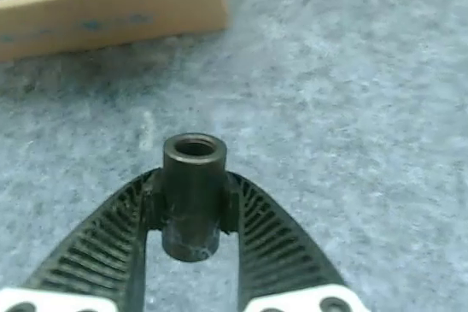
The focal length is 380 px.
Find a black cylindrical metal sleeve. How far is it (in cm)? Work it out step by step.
Location: (195, 179)
Opposite edges: (194, 134), (194, 261)
Span in the image = 261 − 134 = 127 px
True span ≈ 3.7 cm
Distance = focal length × true span / span in the image = 380 × 3.7 / 127 = 11.1 cm
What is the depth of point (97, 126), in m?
0.195
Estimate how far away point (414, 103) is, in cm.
16.9
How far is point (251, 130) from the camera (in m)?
0.179
